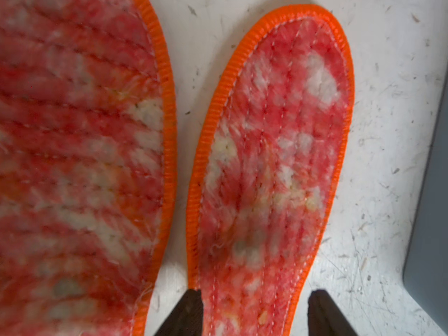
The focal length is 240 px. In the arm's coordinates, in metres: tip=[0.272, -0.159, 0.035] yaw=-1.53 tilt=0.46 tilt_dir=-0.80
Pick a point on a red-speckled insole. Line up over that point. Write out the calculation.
Red-speckled insole: at (272, 160)
Spot straight below the gripper: (241, 269)
Gap right in the picture ≈ 0.015 m
Gap up in the picture ≈ 0.049 m
Picture right, in the arm's axes = (cos(yaw), sin(yaw)) = (cos(-1.53), sin(-1.53)) = (0.041, -0.999)
Picture up, in the arm's axes = (-sin(yaw), cos(yaw)) = (0.999, 0.041)
Move = gap right × picture right + gap up × picture up = 0.015 × (0.041, -0.999) + 0.049 × (0.999, 0.041) = (0.050, -0.013) m
New position = tip + move = (0.272, -0.159) + (0.050, -0.013) = (0.322, -0.172) m
Distance to move = √(0.050² + (-0.013)²) = 0.052 m
Lined up to begin with (within 0.02 m)? 0.052 ≥ 0.02, so no
